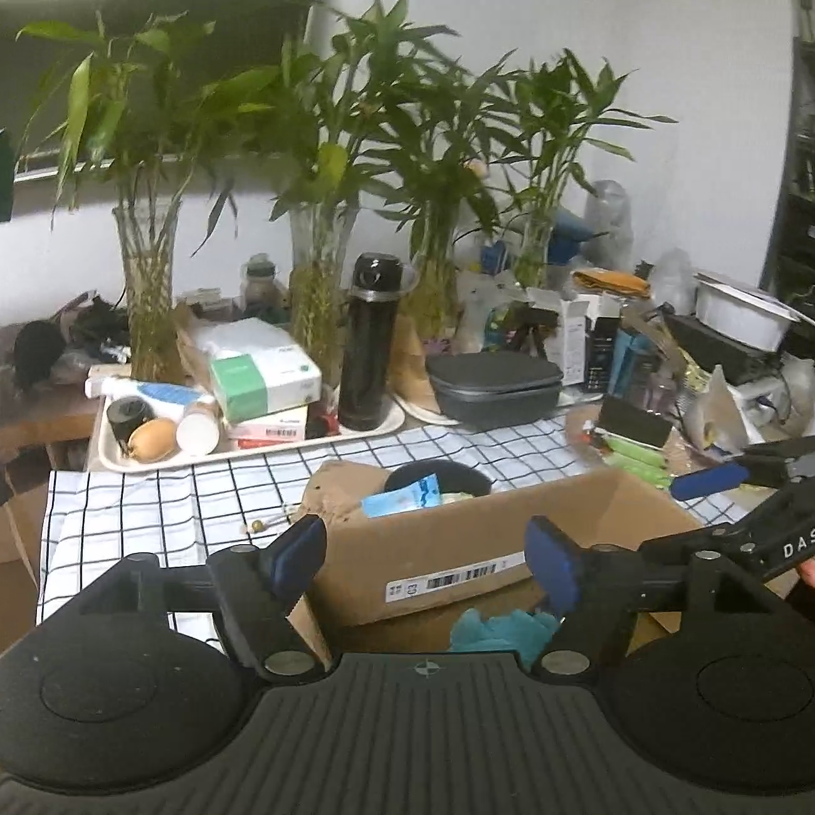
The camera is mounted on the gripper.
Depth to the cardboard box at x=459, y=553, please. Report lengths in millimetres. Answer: 283 millimetres
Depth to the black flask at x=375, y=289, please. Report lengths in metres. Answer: 0.550 metres
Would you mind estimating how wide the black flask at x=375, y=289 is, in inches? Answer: 2.3 inches
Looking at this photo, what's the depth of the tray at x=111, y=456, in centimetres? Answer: 47.0 centimetres
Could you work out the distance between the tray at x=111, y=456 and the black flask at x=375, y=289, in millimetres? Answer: 387 millimetres
